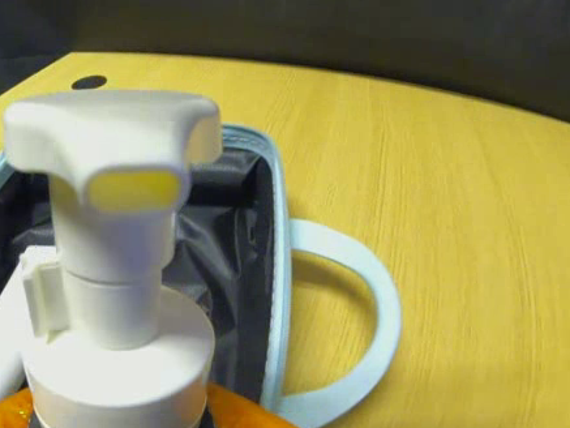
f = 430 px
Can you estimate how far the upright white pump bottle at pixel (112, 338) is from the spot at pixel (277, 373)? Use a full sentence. The direct distance between the spot at pixel (277, 373) and the upright white pump bottle at pixel (112, 338) works out to 122 millimeters.
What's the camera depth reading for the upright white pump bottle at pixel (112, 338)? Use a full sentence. From where the picture was taken, the upright white pump bottle at pixel (112, 338) is about 79 millimeters away.
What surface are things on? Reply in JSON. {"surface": "light wood-grain tabletop"}
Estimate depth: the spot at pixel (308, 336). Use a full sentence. From the viewpoint of this photo, the spot at pixel (308, 336) is 277 millimeters away.
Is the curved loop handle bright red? No, it's light blue.
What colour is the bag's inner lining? Black
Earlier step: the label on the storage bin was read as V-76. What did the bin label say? The bin label said V-76.
